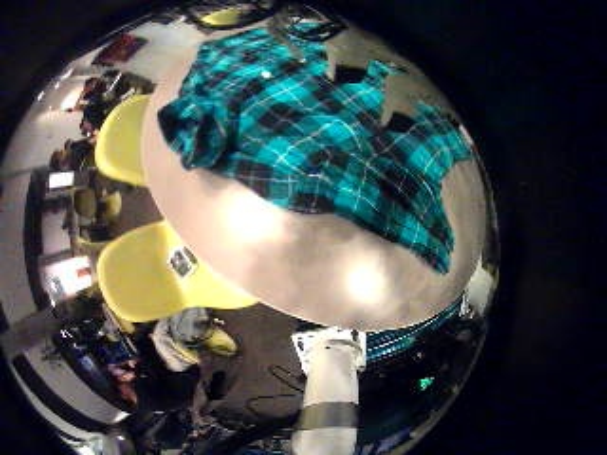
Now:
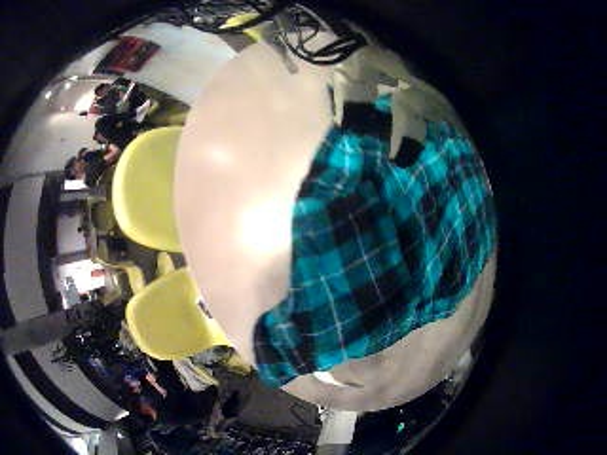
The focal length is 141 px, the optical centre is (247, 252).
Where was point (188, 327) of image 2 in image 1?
[161, 285]
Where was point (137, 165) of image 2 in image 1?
[122, 121]
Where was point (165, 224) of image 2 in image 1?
[138, 160]
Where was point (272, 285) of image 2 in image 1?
hidden
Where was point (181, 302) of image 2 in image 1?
[154, 259]
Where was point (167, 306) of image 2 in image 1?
[140, 261]
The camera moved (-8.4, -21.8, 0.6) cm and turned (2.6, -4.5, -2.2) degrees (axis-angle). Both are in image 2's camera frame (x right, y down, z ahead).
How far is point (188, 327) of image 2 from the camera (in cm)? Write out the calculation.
Match in image 1: (161, 285)
Lens distortion: too large to triangulate
Depth by eye ~ 68.9 cm
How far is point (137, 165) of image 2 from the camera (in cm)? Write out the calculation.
Match in image 1: (122, 121)
Lens distortion: too large to triangulate
Depth by eye ~ 30.9 cm
